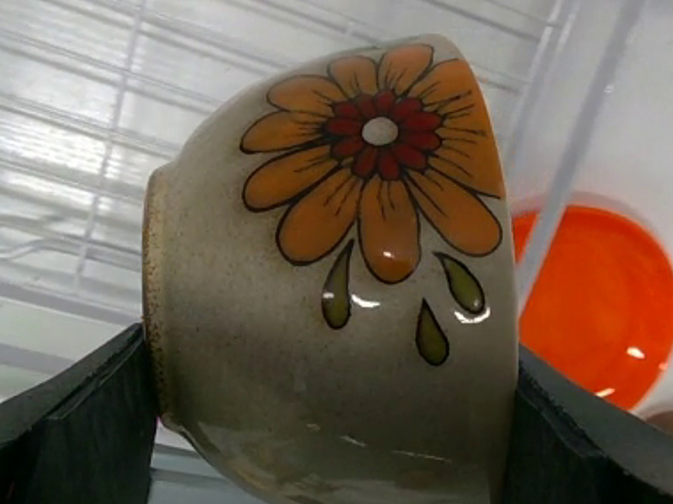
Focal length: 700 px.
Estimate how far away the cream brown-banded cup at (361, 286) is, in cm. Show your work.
Actual size ≈ 6.2 cm
Endpoints: (144, 286), (512, 286)
Size in the image = 512 − 144 = 368 px
Distance = focal length × actual size ÷ size in the image = 700 × 6.2 ÷ 368 = 11.8 cm
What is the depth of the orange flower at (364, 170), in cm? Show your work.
Actual size ≈ 4.4 cm
Endpoints: (246, 202), (493, 136)
Size in the image = √((493 − 246)² + (202 − 136)²) = 256 px
Distance = focal length × actual size ÷ size in the image = 700 × 4.4 ÷ 256 = 12.0 cm
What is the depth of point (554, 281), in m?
0.394
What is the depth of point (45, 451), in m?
0.092
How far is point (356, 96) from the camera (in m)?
0.128
